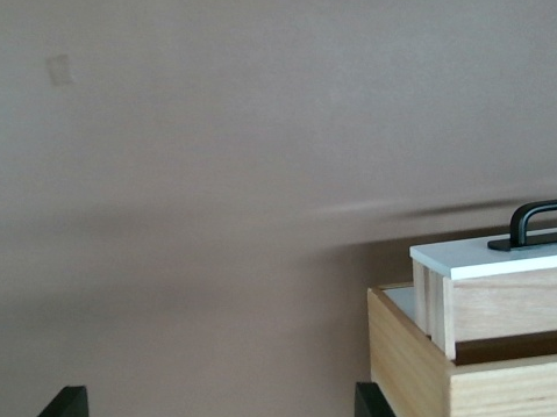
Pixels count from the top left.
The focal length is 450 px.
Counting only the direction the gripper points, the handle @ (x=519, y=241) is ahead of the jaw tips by 20.5 centimetres.
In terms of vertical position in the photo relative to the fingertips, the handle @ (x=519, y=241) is further up.
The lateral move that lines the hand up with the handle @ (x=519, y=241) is 22.8 centimetres to the right.
